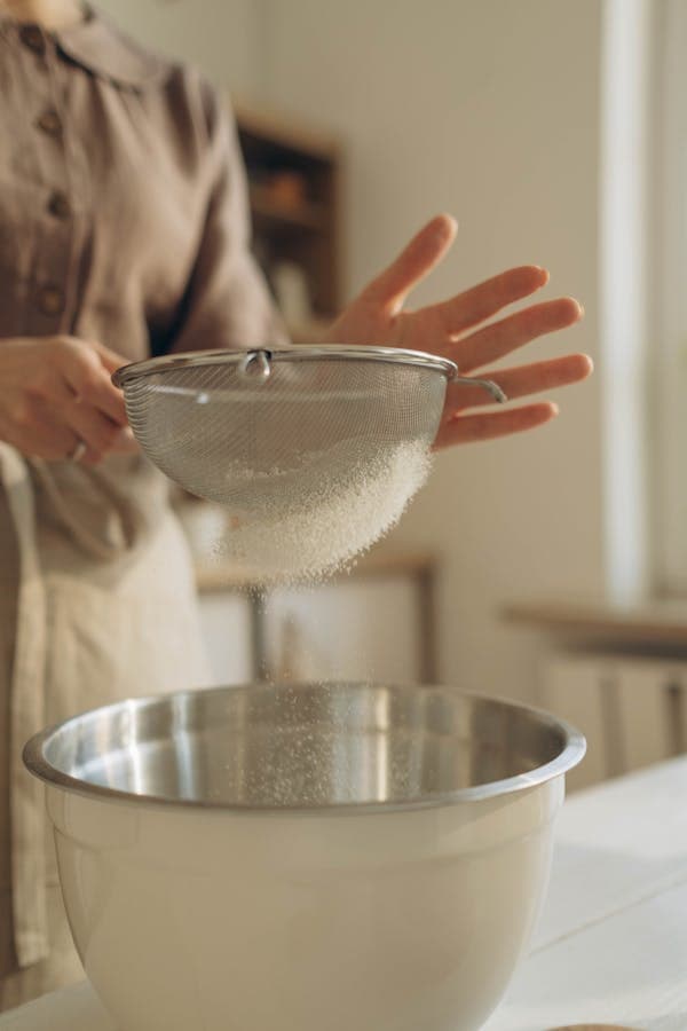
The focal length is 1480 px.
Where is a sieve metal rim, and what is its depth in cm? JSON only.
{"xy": [284, 354], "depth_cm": 75.5}
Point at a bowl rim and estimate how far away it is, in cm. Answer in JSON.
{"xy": [393, 805], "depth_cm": 62.7}
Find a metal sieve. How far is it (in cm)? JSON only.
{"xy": [292, 432], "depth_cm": 88.1}
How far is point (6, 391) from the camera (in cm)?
85.3
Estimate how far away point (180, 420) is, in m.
0.854
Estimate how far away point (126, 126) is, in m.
1.124
